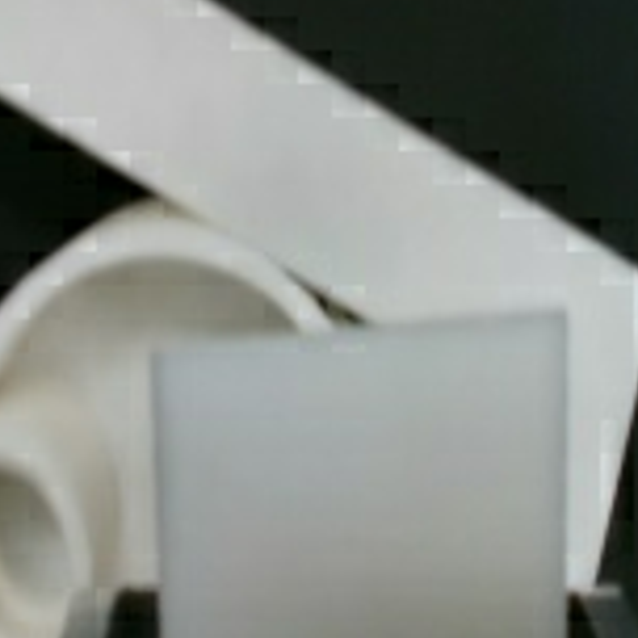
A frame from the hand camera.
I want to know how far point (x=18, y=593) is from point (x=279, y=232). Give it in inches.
The distance of point (x=18, y=593) from point (x=279, y=232) is about 2.9in.
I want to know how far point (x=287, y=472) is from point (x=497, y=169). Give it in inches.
The distance of point (x=287, y=472) from point (x=497, y=169) is about 3.7in.
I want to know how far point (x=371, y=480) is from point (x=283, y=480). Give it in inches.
The distance of point (x=371, y=480) from point (x=283, y=480) is about 0.3in.
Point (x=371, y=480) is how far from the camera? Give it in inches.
The camera sees point (x=371, y=480) at a depth of 2.6in.
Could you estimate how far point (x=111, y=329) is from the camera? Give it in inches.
Point (x=111, y=329) sits 5.4in from the camera.
